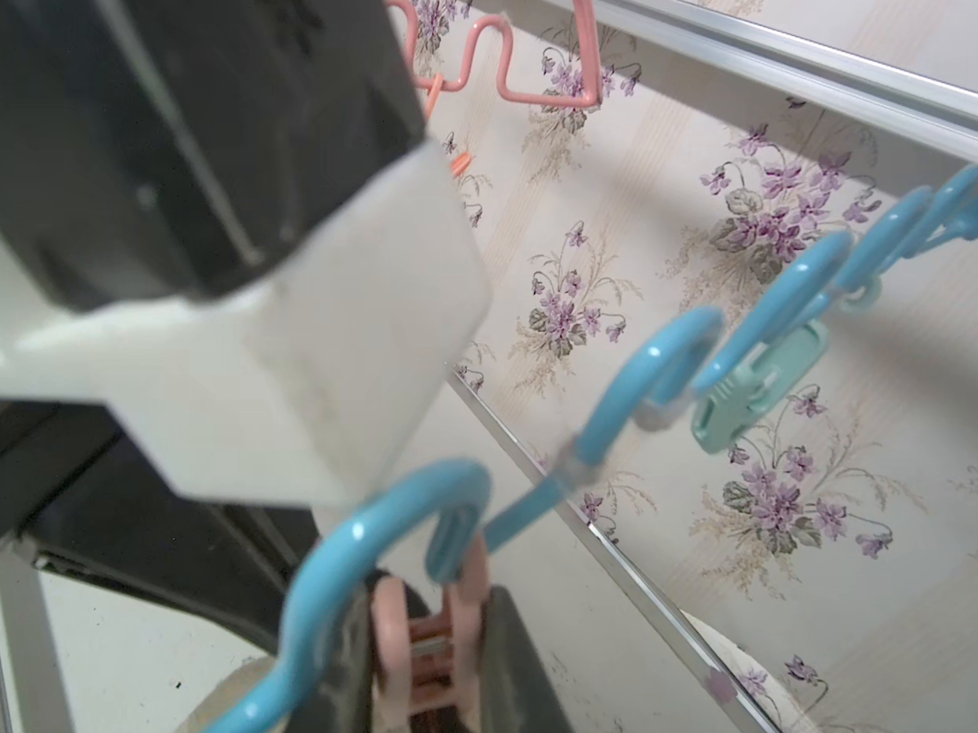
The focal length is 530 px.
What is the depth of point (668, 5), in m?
0.40
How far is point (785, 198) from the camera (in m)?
0.41
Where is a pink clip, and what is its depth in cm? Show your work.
Position in the image: (453, 652)
Edges: (374, 637), (481, 625)
Span in the image = sqrt((481 - 374)^2 + (637 - 625)^2) = 108 px
Actual span: about 1.6 cm
Depth = focal length * actual span / span in the image = 530 * 1.6 / 108 = 7.9 cm
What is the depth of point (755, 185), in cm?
42.1
